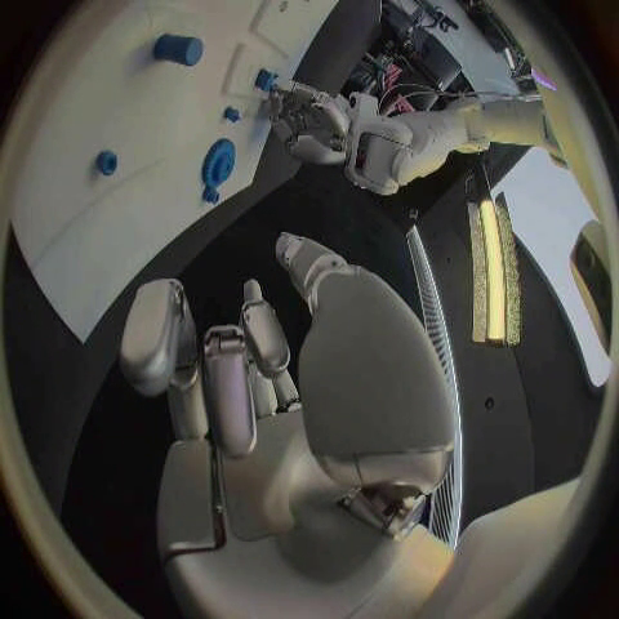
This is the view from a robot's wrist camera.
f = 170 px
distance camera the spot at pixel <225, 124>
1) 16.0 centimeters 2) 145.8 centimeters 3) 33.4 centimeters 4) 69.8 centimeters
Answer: 1) 16.0 centimeters
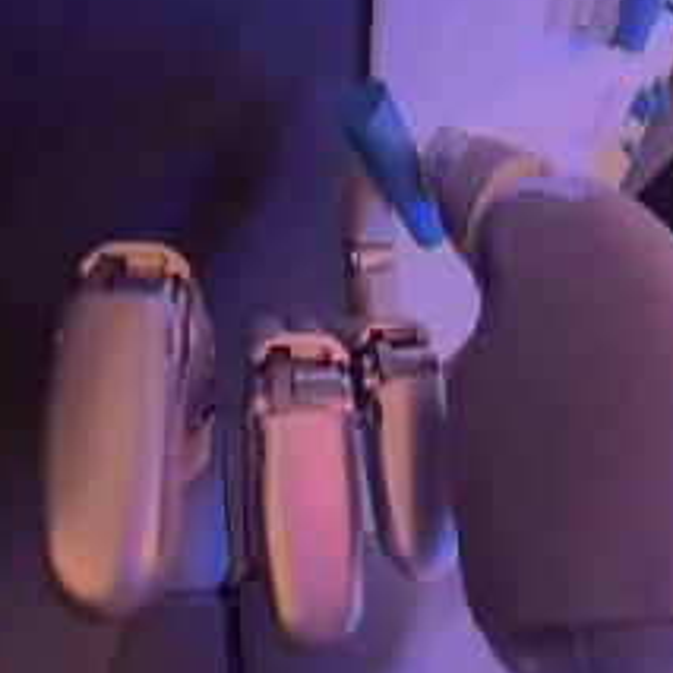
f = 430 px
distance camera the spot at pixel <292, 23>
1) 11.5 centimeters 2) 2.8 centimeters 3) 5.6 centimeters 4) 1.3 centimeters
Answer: 1) 11.5 centimeters
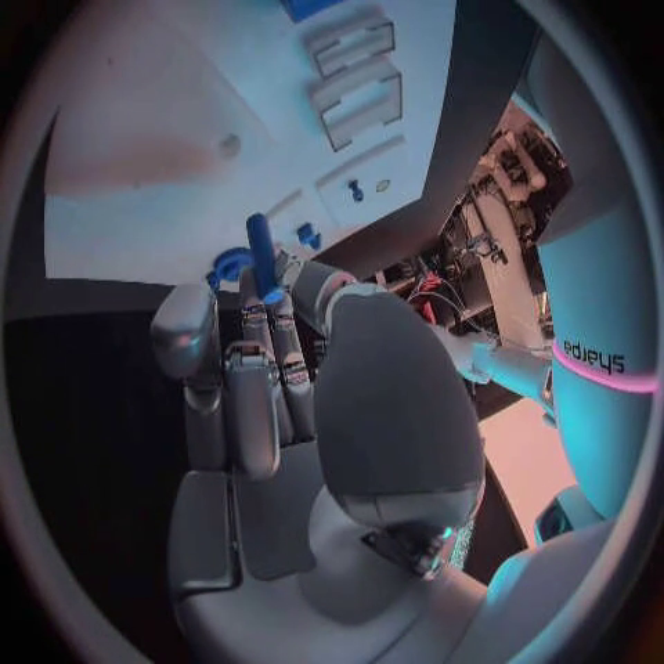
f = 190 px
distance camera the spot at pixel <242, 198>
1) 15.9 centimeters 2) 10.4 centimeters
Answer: 1) 15.9 centimeters
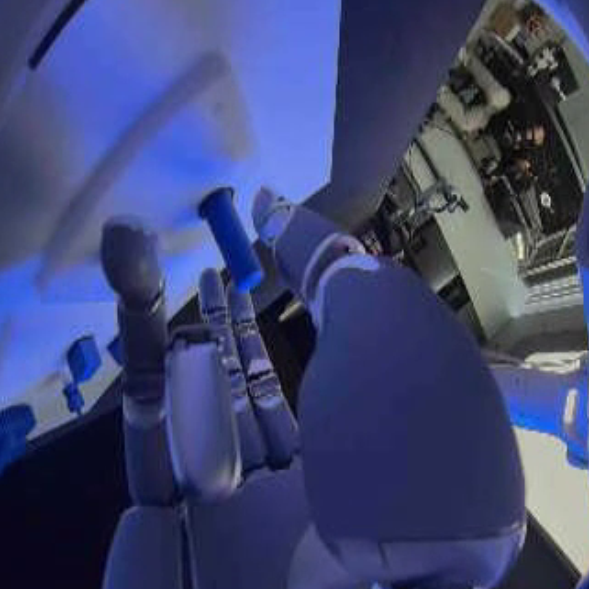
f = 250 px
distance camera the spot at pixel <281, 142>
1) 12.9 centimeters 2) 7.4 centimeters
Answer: 1) 12.9 centimeters
